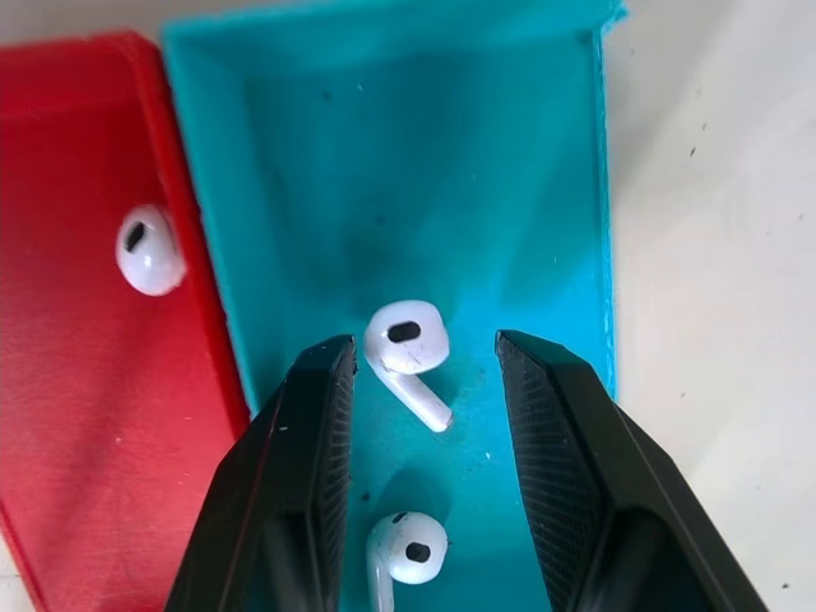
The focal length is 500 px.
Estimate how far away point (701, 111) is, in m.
0.107
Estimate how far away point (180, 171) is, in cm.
8.4
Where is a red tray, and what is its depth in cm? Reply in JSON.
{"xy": [64, 422], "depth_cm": 11.4}
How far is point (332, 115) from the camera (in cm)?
10.2
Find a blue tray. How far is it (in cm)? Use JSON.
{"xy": [510, 167], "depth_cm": 10.6}
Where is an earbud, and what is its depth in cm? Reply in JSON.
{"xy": [406, 348], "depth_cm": 9.6}
